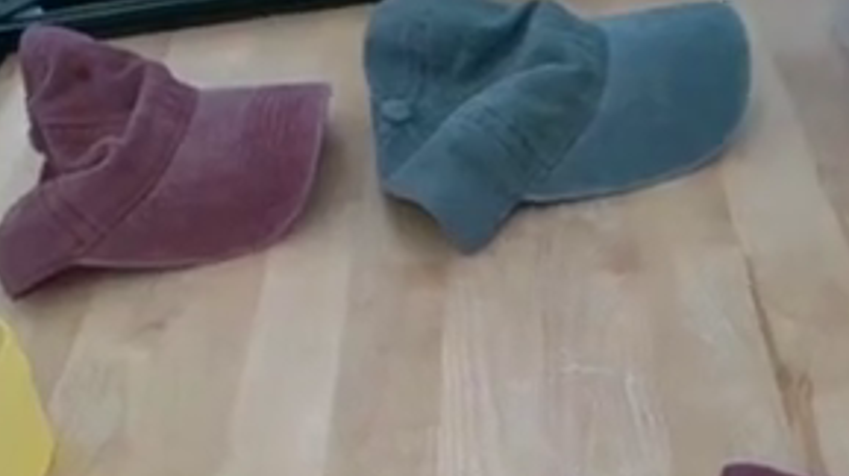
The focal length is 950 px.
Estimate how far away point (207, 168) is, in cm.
49.8
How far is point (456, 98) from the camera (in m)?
0.54
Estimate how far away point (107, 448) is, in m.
0.43
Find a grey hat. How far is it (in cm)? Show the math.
Pixel: (547, 107)
Edges: (374, 120), (738, 120)
Size in the image = 738 - 374 = 364 px
Actual size ≈ 19.7 cm
Distance = focal length * actual size / size in the image = 950 * 19.7 / 364 = 51.4 cm
